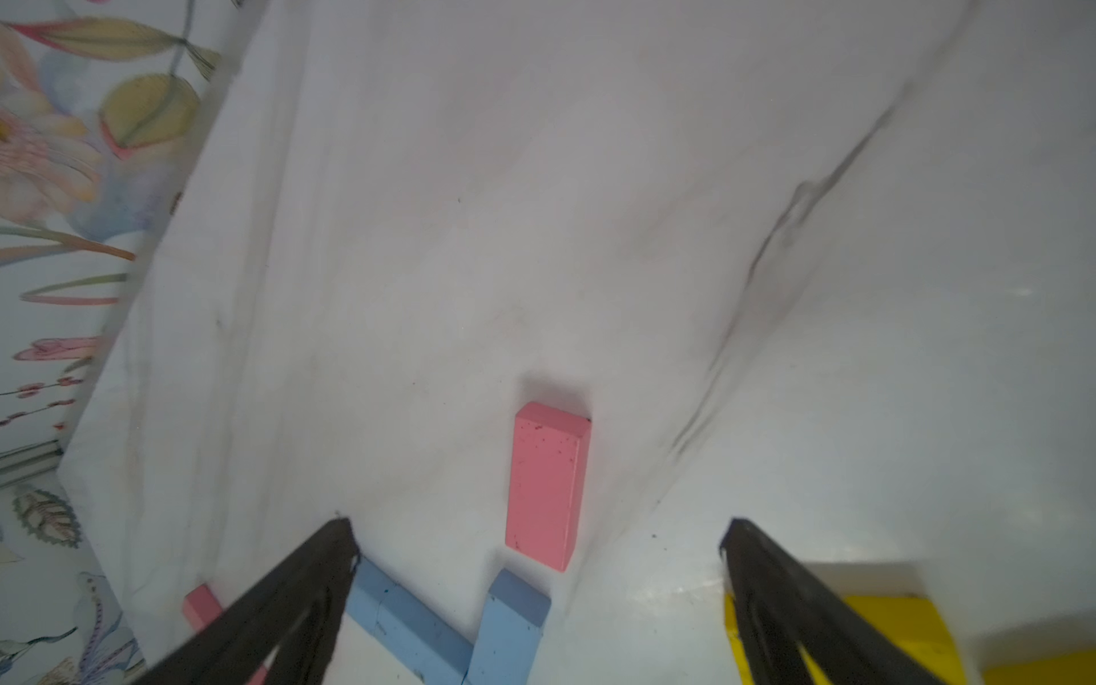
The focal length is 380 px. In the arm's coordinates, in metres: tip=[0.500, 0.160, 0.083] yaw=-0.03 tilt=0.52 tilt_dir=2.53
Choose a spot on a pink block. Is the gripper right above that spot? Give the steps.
Pink block: pixel (549, 431)
Where the gripper would land: (611, 433)
Offset right in the picture ≈ -0.021 m
Offset up in the picture ≈ 0.001 m
Picture right, in the arm's axes = (cos(yaw), sin(yaw)) = (cos(-0.03), sin(-0.03)) = (1.000, -0.030)
Picture up, in the arm's axes = (-sin(yaw), cos(yaw)) = (0.030, 1.000)
Move = offset right · picture right + offset up · picture up = -0.021 · (1.000, -0.030) + 0.001 · (0.030, 1.000) = (-0.021, 0.002) m
Target = tip + move = (0.500, 0.160) + (-0.021, 0.002) = (0.479, 0.162) m
Length of the move = √((-0.021)² + 0.002²) = 0.021 m
Lined up (within 0.02 m)? 0.021 ≥ 0.02, so no
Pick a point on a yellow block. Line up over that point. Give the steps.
Yellow block: pixel (903, 617)
Where the gripper would land: (611, 433)
Offset right in the picture ≈ 0.094 m
Offset up in the picture ≈ -0.035 m
Picture right, in the arm's axes = (cos(yaw), sin(yaw)) = (cos(-0.03), sin(-0.03)) = (1.000, -0.030)
Picture up, in the arm's axes = (-sin(yaw), cos(yaw)) = (0.030, 1.000)
Move = offset right · picture right + offset up · picture up = 0.094 · (1.000, -0.030) + (-0.035) · (0.030, 1.000) = (0.093, -0.038) m
Target = tip + move = (0.500, 0.160) + (0.093, -0.038) = (0.593, 0.122) m
Length of the move = √(0.093² + (-0.038)²) = 0.100 m
Lined up already (within 0.02 m)? 0.100 ≥ 0.02, so no
